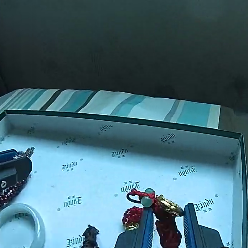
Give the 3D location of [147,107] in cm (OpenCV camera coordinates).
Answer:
(3.4, -2.4, 32.1)

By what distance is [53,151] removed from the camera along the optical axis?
25.8 centimetres

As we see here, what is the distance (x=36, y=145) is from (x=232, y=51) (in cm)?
45.9

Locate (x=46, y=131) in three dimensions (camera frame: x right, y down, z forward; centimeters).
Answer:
(-10.5, 0.7, 28.3)

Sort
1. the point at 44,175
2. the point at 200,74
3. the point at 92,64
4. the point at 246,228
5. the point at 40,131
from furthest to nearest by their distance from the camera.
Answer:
the point at 92,64 → the point at 200,74 → the point at 40,131 → the point at 44,175 → the point at 246,228

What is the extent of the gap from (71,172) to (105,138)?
0.055 meters

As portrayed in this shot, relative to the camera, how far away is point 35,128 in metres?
0.290

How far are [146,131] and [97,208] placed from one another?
0.094 m

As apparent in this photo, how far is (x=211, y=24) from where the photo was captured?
44.2 centimetres

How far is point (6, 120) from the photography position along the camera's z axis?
302 millimetres

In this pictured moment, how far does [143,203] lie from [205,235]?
0.138 ft

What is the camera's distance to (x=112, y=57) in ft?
1.958

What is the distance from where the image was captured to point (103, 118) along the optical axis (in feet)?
0.794

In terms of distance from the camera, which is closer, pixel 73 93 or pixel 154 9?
pixel 73 93

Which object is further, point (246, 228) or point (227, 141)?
point (227, 141)

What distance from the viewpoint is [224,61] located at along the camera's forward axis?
482mm

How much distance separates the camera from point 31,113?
11.09 inches

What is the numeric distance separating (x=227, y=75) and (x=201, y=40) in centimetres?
11.3

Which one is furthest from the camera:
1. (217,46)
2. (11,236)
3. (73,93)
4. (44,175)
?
(217,46)

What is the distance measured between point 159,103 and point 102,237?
0.225 metres

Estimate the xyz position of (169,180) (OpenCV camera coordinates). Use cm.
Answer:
(4.2, 5.4, 19.9)

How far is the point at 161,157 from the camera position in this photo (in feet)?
0.736

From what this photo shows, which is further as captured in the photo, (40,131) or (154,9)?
(154,9)
